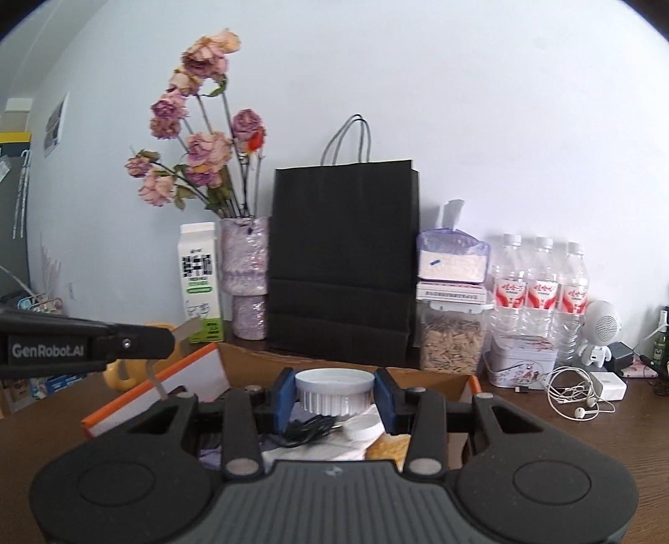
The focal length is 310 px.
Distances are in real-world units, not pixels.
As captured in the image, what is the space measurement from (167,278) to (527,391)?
36.18 inches

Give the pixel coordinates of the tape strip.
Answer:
(188, 331)

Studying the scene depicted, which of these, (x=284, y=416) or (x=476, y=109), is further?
(x=476, y=109)

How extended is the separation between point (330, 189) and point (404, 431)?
457 mm

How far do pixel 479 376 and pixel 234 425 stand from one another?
18.27 inches

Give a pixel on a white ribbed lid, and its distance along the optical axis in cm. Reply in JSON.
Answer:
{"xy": [335, 387], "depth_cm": 12.2}

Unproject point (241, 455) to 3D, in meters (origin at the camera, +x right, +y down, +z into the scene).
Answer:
(-0.020, 0.033, 0.059)

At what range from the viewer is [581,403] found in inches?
12.84

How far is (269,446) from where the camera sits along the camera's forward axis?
226 millimetres

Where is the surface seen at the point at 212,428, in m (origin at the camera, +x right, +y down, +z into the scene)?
(-0.038, 0.039, 0.085)

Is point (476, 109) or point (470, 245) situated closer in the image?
point (470, 245)

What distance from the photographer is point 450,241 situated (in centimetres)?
40.4

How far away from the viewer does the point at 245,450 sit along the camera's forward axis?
0.061 metres

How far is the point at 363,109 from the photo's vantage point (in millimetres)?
520

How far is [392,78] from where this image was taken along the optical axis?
484 millimetres

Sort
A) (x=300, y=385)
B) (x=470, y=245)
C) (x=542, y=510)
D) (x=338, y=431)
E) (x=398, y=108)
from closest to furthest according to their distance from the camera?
1. (x=542, y=510)
2. (x=300, y=385)
3. (x=338, y=431)
4. (x=470, y=245)
5. (x=398, y=108)

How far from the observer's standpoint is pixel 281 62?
21.65 inches

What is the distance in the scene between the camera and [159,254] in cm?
81.9

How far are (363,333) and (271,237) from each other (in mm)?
233

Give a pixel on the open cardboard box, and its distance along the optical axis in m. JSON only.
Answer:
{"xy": [201, 377], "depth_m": 0.358}
